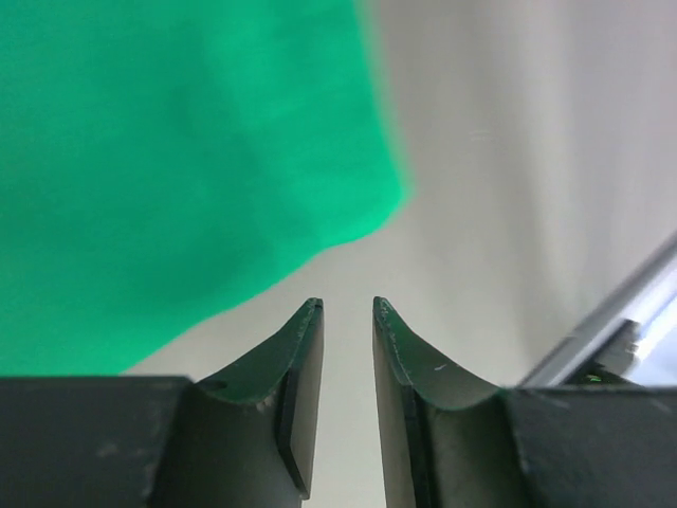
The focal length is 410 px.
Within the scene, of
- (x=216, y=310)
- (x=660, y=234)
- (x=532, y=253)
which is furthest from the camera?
(x=660, y=234)

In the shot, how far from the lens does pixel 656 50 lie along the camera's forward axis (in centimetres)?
35.1

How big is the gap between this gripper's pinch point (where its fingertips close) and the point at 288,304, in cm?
8.2

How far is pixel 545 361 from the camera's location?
395 mm

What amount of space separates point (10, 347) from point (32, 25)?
0.11 metres

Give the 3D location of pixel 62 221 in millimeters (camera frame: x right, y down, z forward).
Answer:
(-107, -13, 155)

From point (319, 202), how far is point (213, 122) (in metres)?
0.07

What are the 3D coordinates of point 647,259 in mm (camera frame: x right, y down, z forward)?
(342, 6, 460)

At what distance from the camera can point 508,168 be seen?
0.952ft

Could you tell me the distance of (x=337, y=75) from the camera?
0.20m

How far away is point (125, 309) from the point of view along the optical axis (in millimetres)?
169

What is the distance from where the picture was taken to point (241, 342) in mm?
216

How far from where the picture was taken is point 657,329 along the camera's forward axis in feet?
1.73

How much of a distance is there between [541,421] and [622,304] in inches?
20.24

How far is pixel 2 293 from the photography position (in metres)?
0.14

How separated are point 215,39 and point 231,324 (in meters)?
0.13

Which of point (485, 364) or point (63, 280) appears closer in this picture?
point (63, 280)

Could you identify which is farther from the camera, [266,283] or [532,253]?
[532,253]

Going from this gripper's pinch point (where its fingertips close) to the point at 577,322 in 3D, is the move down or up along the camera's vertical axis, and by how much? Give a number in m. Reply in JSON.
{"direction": "down", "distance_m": 0.048}

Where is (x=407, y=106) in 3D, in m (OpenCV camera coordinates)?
(0.036, -0.083, 0.231)

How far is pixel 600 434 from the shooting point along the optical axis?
0.03 metres

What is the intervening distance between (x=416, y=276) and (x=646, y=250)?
1.114 feet

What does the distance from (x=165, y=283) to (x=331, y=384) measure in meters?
0.13

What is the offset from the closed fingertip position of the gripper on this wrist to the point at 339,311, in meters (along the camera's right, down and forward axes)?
(-0.004, 0.015, 0.096)

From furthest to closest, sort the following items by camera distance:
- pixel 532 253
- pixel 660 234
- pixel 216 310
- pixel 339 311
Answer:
pixel 660 234 → pixel 532 253 → pixel 339 311 → pixel 216 310

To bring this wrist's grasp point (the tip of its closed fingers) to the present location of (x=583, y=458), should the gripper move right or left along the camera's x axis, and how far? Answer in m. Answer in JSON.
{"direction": "right", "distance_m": 0.017}

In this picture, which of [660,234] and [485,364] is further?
[660,234]
